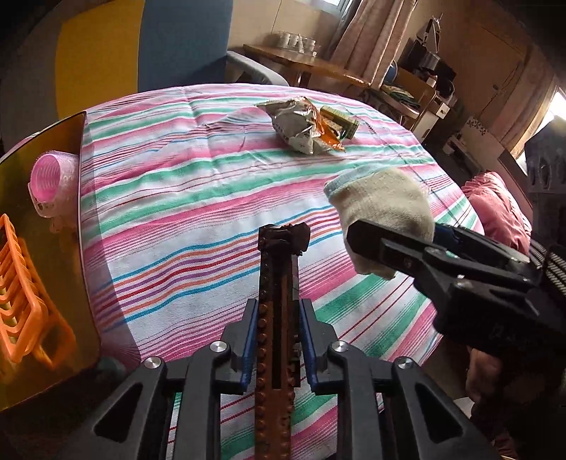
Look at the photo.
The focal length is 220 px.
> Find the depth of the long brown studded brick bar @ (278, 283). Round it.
Somewhere near 5 inches.
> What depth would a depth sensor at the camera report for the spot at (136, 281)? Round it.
Looks like 5 inches.
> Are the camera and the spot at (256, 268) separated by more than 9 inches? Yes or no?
No
